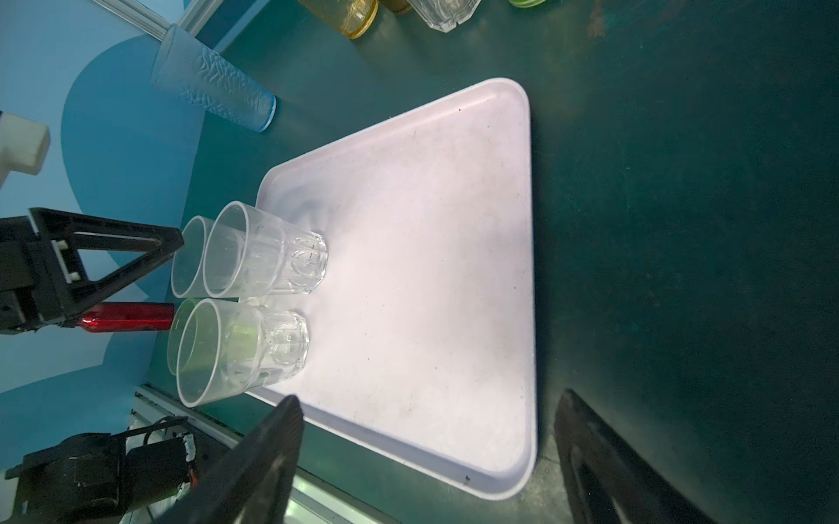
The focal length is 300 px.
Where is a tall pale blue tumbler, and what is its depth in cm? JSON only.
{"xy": [190, 71], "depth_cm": 38.7}
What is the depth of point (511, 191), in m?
0.216
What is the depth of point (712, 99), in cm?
16.2
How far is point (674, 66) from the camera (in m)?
0.175
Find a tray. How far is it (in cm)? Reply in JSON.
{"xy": [415, 380], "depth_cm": 22.9}
